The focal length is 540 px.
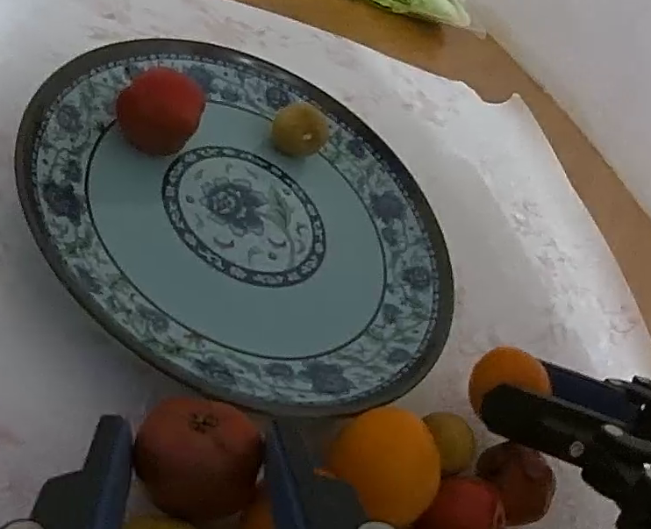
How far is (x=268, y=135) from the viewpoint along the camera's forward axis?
0.238m

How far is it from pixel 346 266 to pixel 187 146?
79 millimetres

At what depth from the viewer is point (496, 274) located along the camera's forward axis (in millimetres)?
287

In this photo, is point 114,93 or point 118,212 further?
point 114,93

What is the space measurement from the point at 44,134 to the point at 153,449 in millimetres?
112

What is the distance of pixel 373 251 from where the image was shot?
0.747ft

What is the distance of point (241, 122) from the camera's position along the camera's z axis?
9.16 inches

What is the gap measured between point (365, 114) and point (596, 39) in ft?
1.629

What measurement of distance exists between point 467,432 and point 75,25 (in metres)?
0.251

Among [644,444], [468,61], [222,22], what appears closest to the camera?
[644,444]

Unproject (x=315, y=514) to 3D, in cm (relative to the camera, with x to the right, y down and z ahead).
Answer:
(0.0, 4.3, 8.6)

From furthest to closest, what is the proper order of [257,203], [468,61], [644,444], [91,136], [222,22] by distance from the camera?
[468,61], [222,22], [257,203], [91,136], [644,444]

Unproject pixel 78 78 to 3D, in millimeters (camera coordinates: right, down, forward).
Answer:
(-90, -73, 180)

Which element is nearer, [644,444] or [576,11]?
[644,444]

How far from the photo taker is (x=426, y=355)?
191 mm

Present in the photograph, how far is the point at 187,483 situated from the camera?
0.110m

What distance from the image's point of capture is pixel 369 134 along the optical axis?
0.849ft

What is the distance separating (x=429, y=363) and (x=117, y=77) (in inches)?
6.43

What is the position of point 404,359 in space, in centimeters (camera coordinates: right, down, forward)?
(2.9, 3.3, 18.8)

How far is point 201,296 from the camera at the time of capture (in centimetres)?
16.7

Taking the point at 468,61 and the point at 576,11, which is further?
the point at 576,11

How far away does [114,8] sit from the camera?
25.5 cm

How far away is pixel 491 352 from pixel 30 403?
0.539 feet
